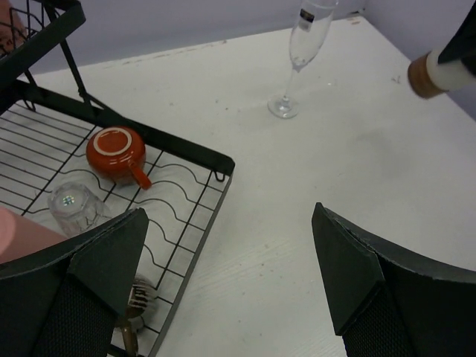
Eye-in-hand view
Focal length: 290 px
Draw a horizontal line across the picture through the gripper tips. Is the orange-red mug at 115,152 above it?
Yes.
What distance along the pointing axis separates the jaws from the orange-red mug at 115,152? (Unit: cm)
Something like 21.5 cm.
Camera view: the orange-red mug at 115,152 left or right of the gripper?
Pretty sure it's left.
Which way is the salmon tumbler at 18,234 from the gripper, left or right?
From what I can see, left.
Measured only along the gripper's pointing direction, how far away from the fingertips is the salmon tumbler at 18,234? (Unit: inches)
2.4 in forward.
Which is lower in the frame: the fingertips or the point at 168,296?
The point at 168,296 is lower in the frame.
